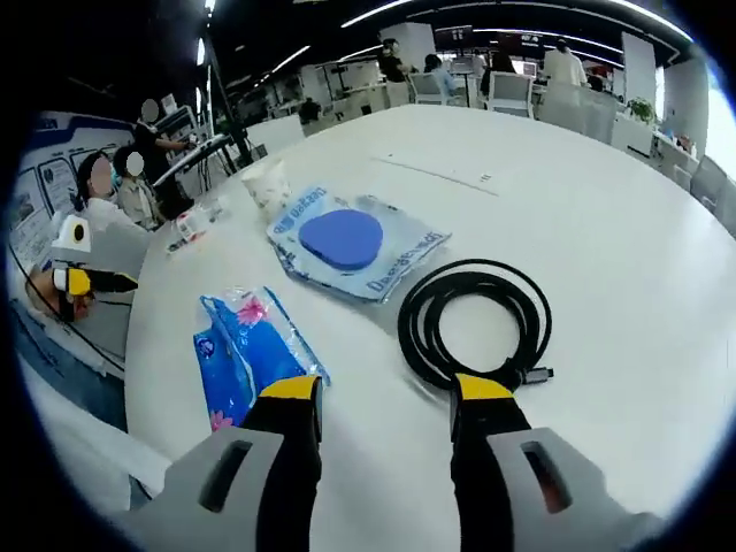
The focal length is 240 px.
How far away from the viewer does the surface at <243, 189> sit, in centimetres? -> 50.3cm
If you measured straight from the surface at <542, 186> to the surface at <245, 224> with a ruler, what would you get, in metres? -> 0.471m
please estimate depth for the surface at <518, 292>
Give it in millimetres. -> 169mm
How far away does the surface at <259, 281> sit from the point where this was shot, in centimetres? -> 24.7cm
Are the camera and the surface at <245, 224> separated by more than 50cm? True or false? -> False
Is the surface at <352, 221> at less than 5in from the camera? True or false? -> False
